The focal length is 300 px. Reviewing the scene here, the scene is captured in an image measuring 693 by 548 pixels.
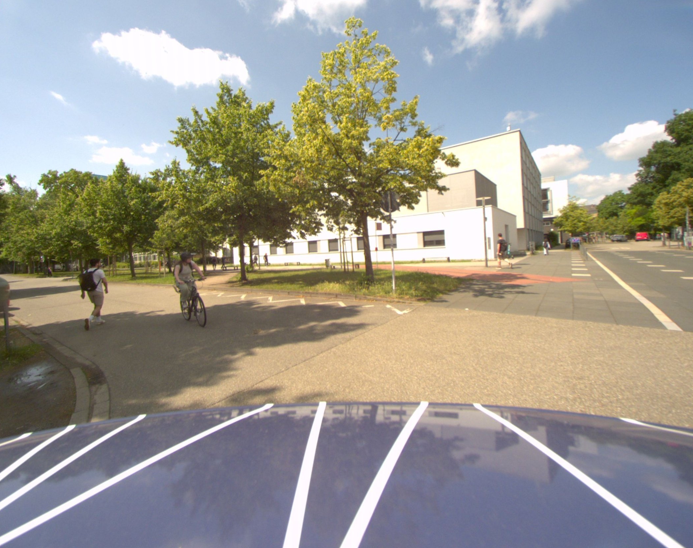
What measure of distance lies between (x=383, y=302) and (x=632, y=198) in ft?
226

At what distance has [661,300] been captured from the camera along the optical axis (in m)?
8.13

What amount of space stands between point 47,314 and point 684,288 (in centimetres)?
2078

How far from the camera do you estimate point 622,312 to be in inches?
273

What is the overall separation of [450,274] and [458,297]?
6.93 metres

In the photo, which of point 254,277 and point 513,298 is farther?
point 254,277

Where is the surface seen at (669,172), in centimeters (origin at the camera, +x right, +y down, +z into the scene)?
(5216, -1664, 5226)

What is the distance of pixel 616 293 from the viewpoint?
9.21 meters

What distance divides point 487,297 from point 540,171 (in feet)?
226

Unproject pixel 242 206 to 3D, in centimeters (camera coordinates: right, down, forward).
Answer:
(-462, -294, 1268)

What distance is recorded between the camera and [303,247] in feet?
124

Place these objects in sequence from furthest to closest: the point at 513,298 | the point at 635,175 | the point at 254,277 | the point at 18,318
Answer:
the point at 635,175 → the point at 254,277 → the point at 18,318 → the point at 513,298

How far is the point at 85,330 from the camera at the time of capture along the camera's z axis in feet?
22.0

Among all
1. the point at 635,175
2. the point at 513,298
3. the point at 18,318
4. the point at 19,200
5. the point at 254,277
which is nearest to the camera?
the point at 513,298

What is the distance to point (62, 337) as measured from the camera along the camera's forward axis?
683 cm

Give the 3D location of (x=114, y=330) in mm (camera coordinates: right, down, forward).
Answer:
(-5875, 1420, 7261)

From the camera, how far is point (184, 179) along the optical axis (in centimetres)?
1312

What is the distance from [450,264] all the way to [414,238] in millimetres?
6781

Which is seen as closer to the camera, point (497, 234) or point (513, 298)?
point (513, 298)

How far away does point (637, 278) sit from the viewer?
12.2 meters

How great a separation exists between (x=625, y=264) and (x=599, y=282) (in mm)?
9166

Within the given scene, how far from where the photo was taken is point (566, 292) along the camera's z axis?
9.57 meters

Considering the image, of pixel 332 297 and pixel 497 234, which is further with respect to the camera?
pixel 497 234
